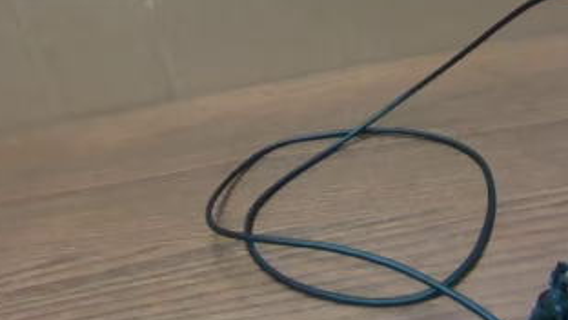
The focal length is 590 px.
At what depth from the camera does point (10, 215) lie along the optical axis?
509 millimetres

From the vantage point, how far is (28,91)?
2.149ft

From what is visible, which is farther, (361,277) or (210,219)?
(210,219)

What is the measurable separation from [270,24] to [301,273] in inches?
12.36

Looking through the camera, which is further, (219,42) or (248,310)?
(219,42)

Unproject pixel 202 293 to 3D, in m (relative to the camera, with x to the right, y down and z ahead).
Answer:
(-0.052, 0.083, 0.380)

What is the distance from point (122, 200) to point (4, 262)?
0.10 meters

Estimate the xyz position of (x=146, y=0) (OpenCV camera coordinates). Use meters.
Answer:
(-0.145, -0.167, 0.599)

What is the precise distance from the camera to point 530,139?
0.45m

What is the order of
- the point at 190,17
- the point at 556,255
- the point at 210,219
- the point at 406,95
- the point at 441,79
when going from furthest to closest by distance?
the point at 190,17
the point at 441,79
the point at 406,95
the point at 210,219
the point at 556,255

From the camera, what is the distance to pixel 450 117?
50.2 centimetres

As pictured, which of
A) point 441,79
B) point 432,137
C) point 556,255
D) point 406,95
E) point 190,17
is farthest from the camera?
point 190,17

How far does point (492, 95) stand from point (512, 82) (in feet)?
0.09

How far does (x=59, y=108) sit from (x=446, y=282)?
1.612ft

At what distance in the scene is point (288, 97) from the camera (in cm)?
59.6

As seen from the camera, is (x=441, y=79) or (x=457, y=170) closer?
(x=457, y=170)

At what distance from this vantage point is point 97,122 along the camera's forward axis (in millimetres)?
640

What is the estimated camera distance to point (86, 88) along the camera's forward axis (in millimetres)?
652

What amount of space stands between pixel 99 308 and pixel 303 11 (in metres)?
0.36

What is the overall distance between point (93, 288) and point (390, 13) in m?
0.39

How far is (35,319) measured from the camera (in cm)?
39.0

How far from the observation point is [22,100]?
2.171 feet

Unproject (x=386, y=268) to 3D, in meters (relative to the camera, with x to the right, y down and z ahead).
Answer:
(0.061, 0.064, 0.369)
